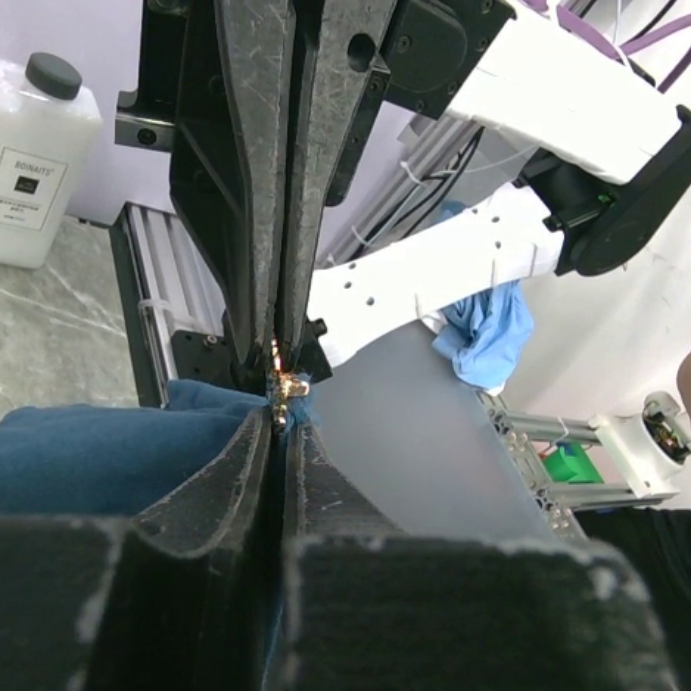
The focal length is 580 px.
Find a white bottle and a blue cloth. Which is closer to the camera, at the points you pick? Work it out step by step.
White bottle: at (39, 121), depth ≈ 40.4 cm
Blue cloth: at (488, 330), depth ≈ 82.6 cm
Comparison: 40.4 < 82.6
Closer: white bottle
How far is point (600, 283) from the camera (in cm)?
144.5
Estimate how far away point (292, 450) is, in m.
0.113
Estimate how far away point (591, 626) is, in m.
0.031
